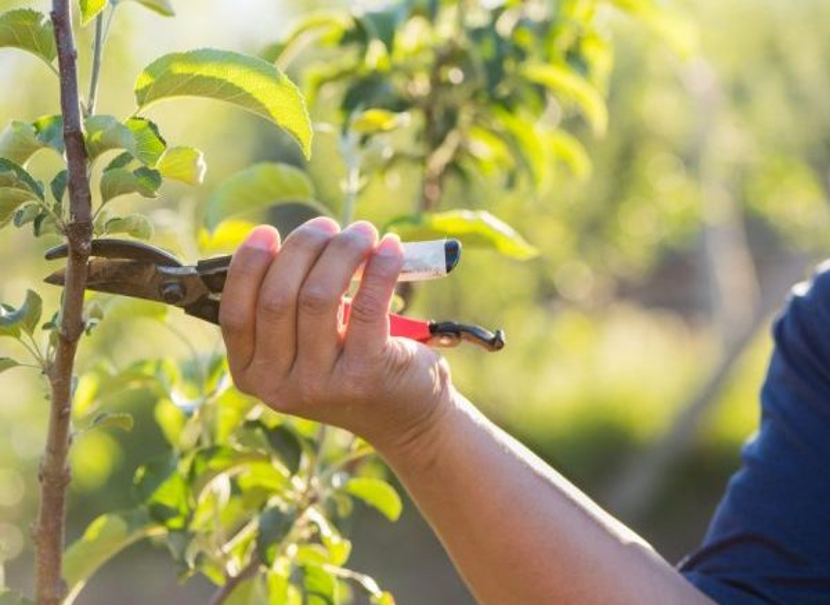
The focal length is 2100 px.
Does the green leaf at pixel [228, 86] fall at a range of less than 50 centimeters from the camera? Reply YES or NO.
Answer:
NO.
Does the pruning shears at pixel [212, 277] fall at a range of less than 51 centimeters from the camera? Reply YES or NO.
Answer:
NO.
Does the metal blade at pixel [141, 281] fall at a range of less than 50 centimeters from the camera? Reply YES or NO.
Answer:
NO.
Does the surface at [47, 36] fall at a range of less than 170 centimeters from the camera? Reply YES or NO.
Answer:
YES.
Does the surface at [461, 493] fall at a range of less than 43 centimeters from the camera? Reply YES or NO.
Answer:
NO.
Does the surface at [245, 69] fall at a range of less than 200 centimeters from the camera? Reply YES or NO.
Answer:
YES.
